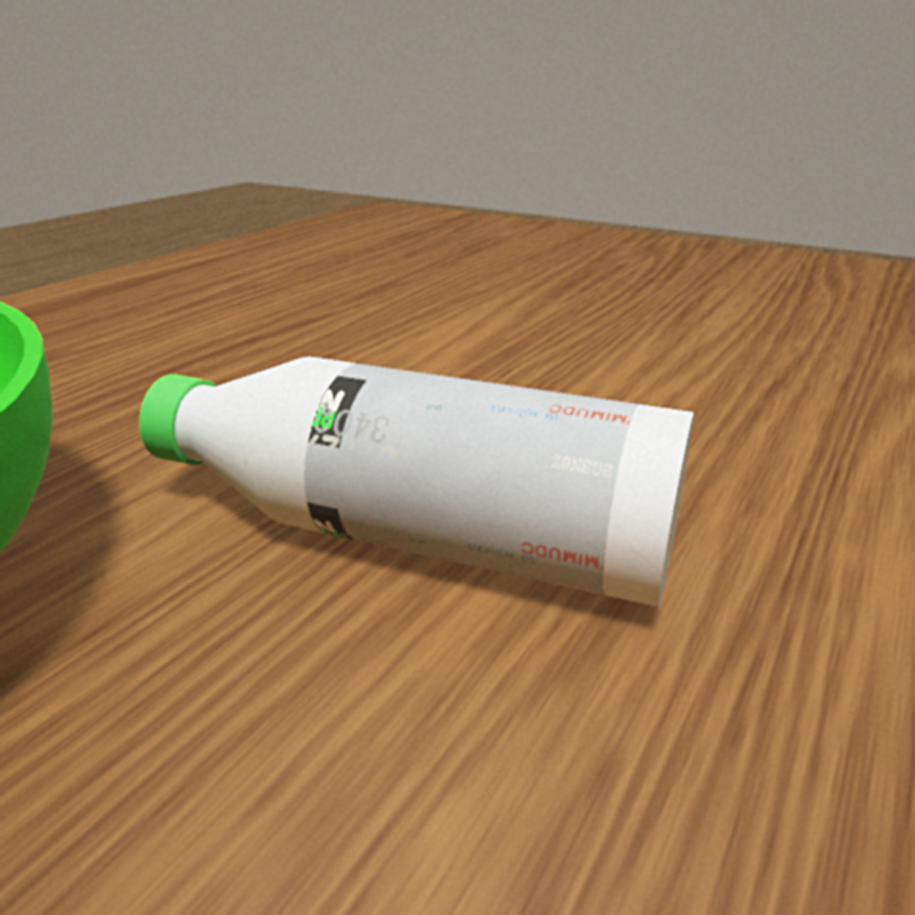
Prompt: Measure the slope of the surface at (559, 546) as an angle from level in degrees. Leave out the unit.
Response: 87

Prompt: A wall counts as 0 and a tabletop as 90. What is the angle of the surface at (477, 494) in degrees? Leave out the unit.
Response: 18

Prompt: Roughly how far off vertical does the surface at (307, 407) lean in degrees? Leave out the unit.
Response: 52

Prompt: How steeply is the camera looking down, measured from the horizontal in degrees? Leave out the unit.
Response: 28

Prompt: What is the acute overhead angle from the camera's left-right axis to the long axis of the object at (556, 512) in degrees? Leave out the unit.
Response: 20

